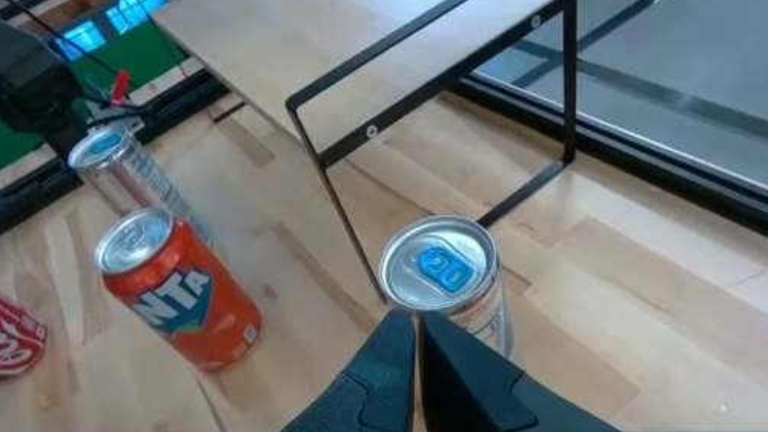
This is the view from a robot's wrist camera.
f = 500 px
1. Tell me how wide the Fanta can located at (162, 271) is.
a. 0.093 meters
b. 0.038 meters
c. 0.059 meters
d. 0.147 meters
c
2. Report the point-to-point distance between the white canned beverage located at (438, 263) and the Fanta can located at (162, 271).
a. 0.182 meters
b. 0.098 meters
a
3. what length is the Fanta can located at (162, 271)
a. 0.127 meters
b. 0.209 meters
a
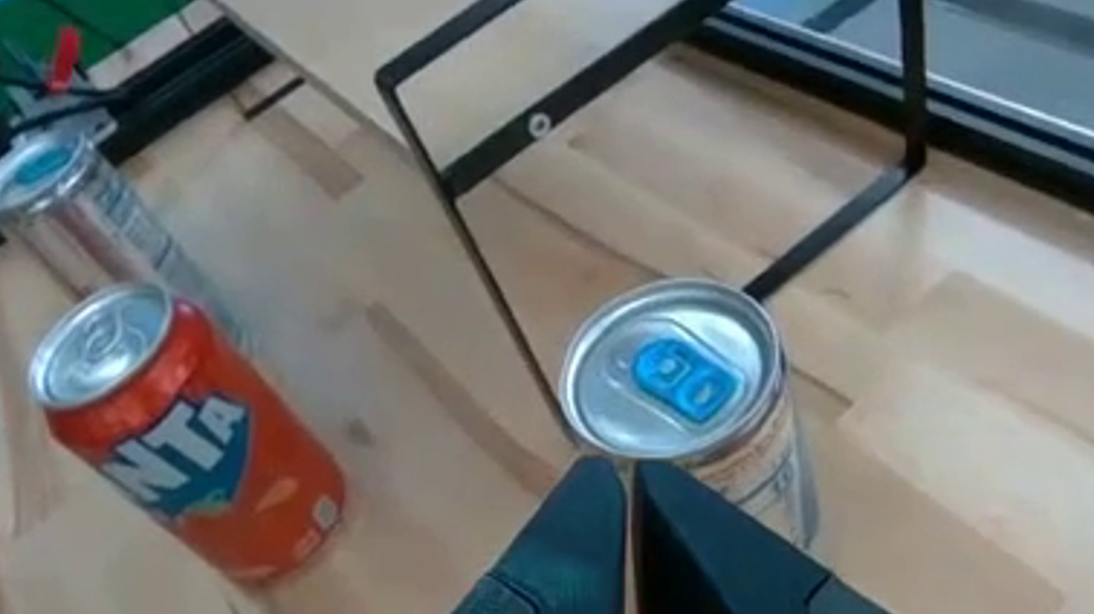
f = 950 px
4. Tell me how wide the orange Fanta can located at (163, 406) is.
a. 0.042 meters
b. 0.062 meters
b
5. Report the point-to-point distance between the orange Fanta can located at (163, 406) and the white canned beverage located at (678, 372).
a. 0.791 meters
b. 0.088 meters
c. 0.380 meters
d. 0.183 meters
d
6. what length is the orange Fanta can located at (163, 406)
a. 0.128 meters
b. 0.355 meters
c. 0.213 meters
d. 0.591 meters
a
